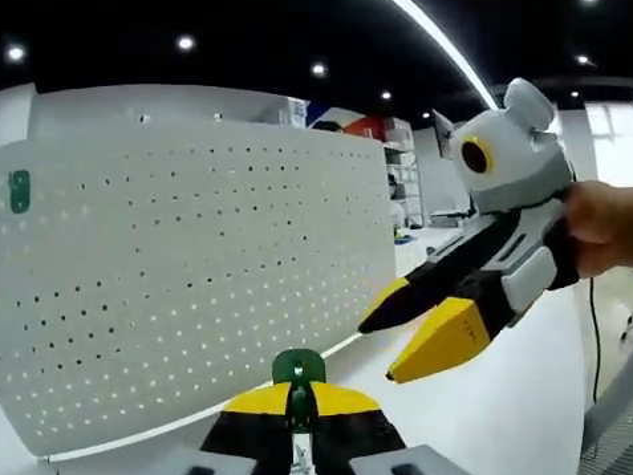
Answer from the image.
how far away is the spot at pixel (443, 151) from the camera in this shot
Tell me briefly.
Approximately 184.0 cm.
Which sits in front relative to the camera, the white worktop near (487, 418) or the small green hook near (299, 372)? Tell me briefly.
The small green hook is in front.
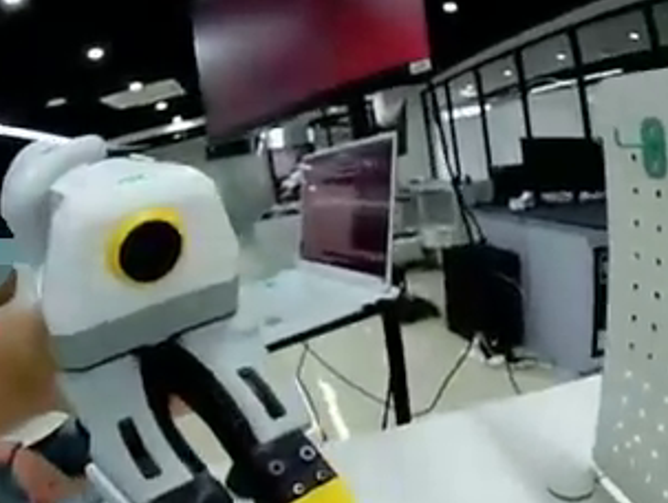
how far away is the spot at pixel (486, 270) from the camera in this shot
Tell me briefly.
Approximately 246.6 cm.
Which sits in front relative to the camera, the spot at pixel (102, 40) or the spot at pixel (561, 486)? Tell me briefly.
The spot at pixel (561, 486) is in front.
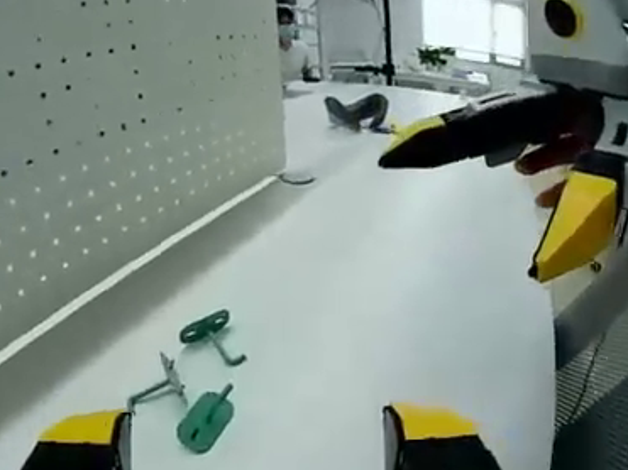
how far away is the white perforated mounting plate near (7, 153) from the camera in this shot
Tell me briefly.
Approximately 19.6 cm.
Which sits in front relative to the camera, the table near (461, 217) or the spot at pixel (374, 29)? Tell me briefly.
The table near (461, 217) is in front.
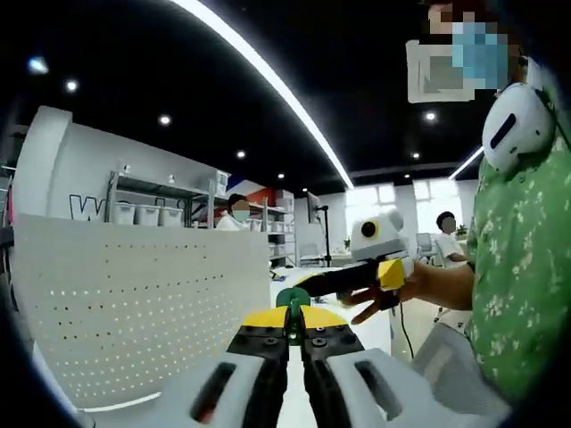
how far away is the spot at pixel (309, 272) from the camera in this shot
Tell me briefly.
Approximately 180.1 cm.
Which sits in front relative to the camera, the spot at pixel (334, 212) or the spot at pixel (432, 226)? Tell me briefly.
The spot at pixel (432, 226) is in front.
